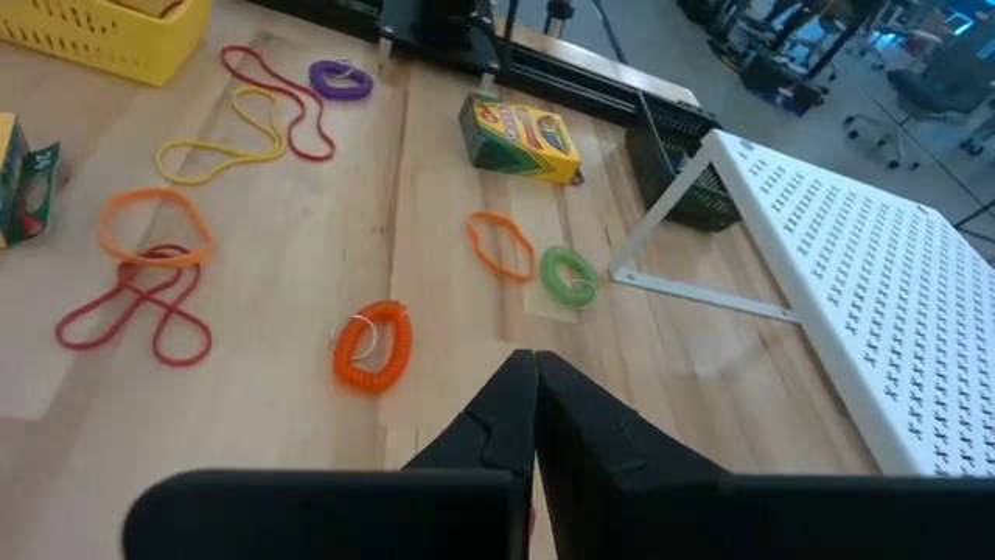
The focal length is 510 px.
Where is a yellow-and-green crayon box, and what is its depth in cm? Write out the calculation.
Pixel: (520, 142)
Edge pixels: (462, 127), (578, 150)
Size in pixels = sqrt((578 - 462)^2 + (150 - 127)^2) = 118 px
Physical size: about 10.6 cm
Depth = focal length * physical size / size in pixels = 510 * 10.6 / 118 = 45.8 cm
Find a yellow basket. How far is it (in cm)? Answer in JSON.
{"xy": [90, 31], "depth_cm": 31.8}
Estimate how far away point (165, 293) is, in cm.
26.1
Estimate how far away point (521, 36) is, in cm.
61.6
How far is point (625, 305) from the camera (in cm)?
39.1
